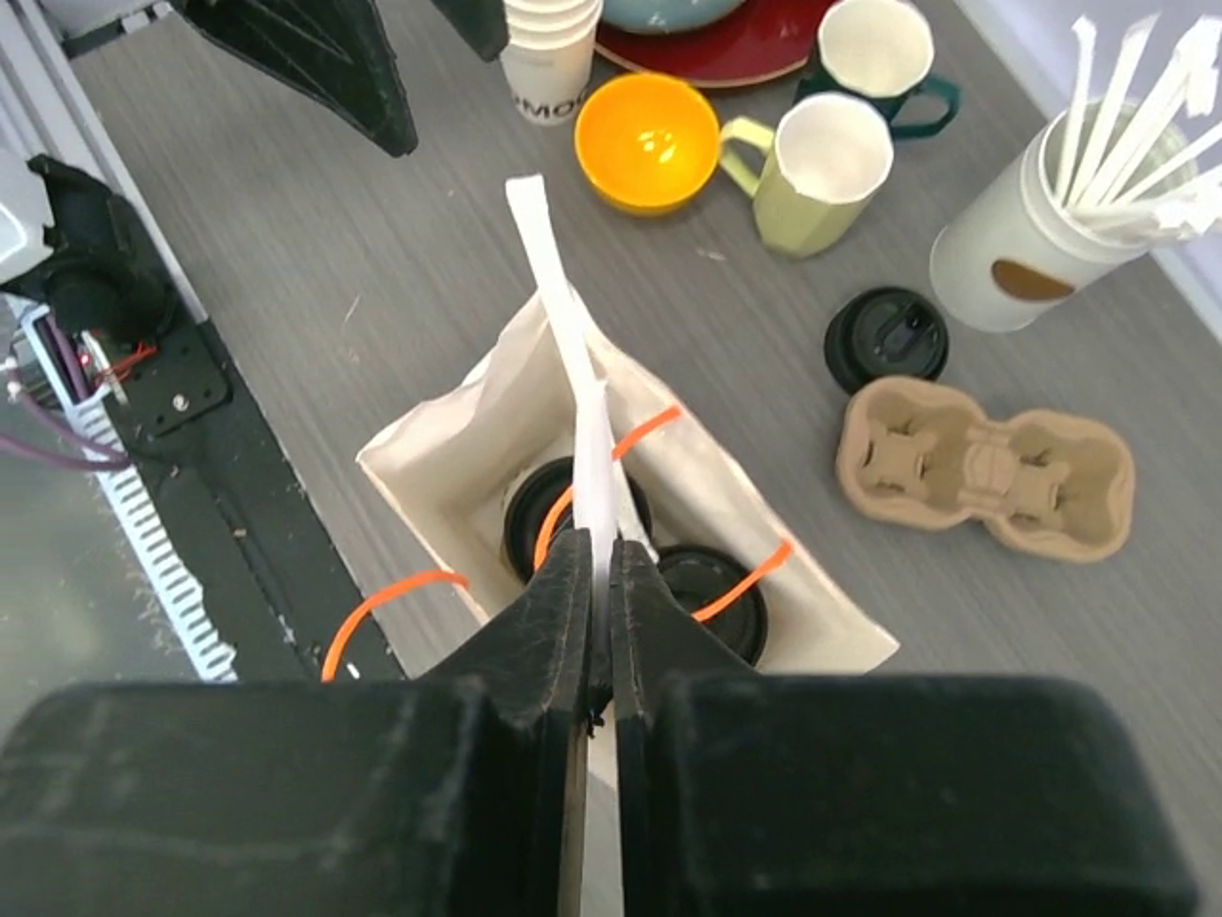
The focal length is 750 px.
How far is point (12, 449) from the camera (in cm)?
55.4
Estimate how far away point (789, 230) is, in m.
0.562
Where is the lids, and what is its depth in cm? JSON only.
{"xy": [529, 516], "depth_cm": 42.7}
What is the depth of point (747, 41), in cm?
64.6
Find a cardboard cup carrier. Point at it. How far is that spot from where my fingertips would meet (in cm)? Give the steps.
Where the fingertips would meet: at (599, 548), depth ≈ 14.9 cm
Cardboard cup carrier: at (984, 465), depth ≈ 53.4 cm
Ahead = object depth - fingertip depth = 53.4 - 14.9 = 38.5 cm
Right of the fingertips ≈ 26.9 cm
Down from the fingertips ≈ -1.3 cm
Straight-line distance = √(ahead² + right² + down²) = √(38.5² + 26.9² + (-1.3)²) = 47.0 cm
